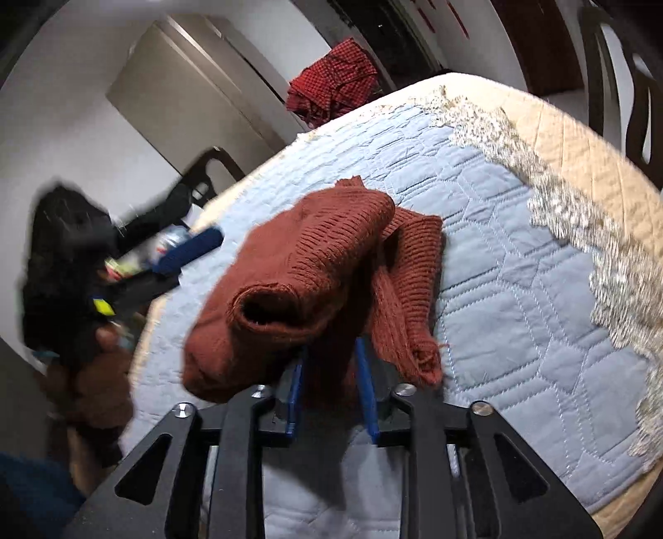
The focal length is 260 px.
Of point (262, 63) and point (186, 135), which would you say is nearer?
point (186, 135)

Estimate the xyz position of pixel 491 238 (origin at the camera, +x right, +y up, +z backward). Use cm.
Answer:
(10.4, 2.6, -14.0)

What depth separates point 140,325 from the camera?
558 millimetres

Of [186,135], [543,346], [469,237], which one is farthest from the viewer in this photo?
[186,135]

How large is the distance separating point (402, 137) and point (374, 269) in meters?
0.245

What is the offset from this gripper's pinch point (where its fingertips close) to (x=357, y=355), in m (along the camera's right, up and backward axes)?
(0.011, 0.004, 0.024)

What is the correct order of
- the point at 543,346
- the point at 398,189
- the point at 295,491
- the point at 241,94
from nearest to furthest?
the point at 543,346 < the point at 295,491 < the point at 398,189 < the point at 241,94

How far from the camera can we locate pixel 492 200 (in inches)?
6.12

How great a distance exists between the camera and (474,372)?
104 millimetres

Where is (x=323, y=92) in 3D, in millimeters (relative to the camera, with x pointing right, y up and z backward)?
(-26, 832, -921)

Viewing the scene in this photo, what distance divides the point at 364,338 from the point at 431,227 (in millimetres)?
87

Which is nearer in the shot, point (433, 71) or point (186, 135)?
point (186, 135)

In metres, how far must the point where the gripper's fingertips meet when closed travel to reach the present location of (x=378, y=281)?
0.045

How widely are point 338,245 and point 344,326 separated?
0.144 ft

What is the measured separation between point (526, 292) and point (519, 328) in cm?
2.2

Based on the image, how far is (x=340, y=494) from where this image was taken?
0.325 feet

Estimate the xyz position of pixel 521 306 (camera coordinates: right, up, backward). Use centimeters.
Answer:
(10.1, -1.5, -10.6)

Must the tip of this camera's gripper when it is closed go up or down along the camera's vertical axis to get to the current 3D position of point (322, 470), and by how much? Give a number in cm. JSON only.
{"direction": "down", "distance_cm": 7.1}

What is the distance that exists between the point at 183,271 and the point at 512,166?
592 millimetres

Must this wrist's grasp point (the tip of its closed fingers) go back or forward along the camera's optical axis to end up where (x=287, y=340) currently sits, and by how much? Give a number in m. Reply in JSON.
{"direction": "back", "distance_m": 0.026}

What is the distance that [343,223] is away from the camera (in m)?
0.151

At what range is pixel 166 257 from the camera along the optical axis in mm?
162

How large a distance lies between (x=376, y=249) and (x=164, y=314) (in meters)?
0.457

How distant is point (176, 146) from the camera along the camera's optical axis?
1092mm

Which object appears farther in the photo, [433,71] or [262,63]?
[433,71]

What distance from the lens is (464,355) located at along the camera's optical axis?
4.43 inches

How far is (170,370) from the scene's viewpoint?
0.285 m
